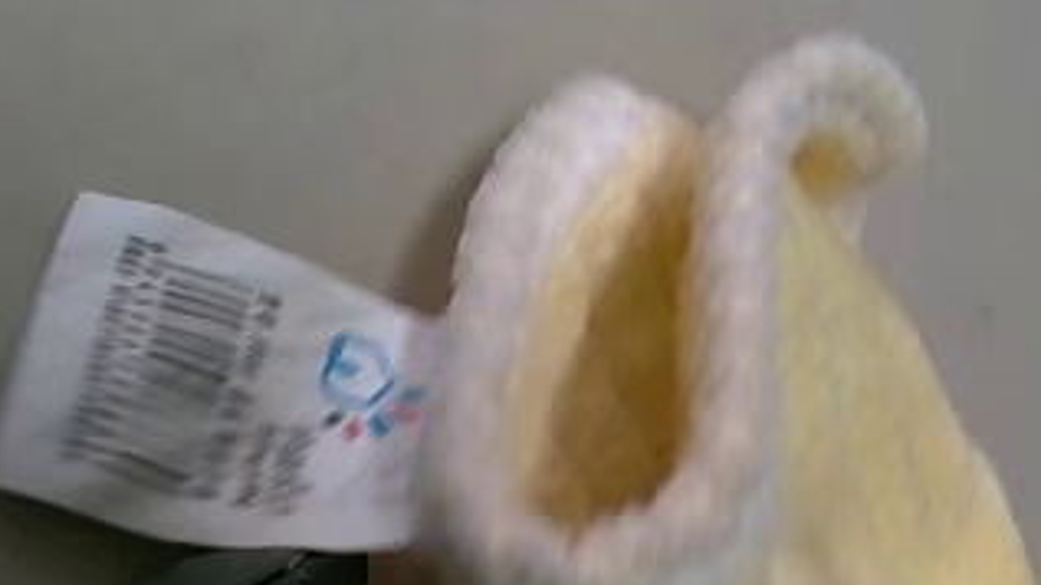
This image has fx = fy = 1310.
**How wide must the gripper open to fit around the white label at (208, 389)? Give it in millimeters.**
About 28 millimeters, judging by the image.

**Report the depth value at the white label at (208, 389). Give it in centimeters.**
9.4 centimeters or so.

